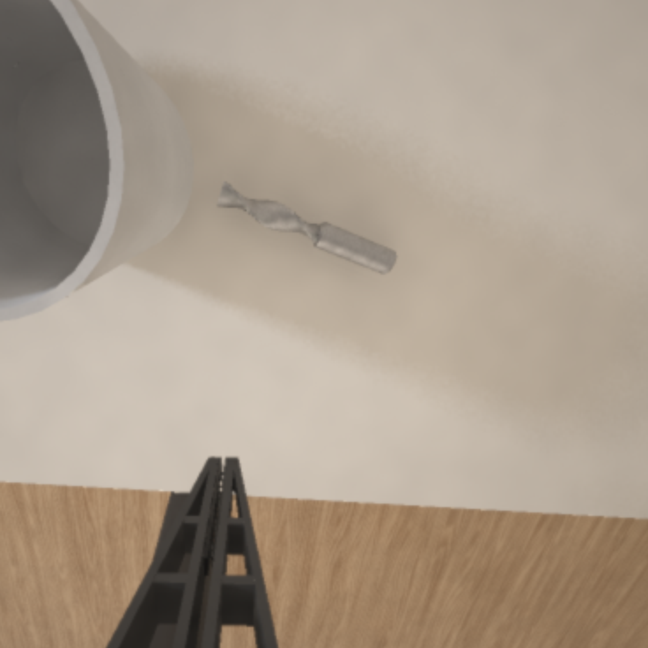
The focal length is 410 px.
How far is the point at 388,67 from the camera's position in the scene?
0.196 metres

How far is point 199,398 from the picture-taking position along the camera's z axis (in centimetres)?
22.7

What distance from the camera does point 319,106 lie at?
7.69 inches

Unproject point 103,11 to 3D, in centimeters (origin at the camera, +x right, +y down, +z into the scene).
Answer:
(-9.2, -12.5, 17.0)

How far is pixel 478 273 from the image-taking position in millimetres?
232

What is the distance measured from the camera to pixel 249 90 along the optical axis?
0.188m

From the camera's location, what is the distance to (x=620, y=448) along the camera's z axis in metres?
0.285

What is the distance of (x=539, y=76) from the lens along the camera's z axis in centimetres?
20.9

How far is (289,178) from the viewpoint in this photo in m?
0.201

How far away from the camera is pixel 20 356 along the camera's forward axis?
0.201m
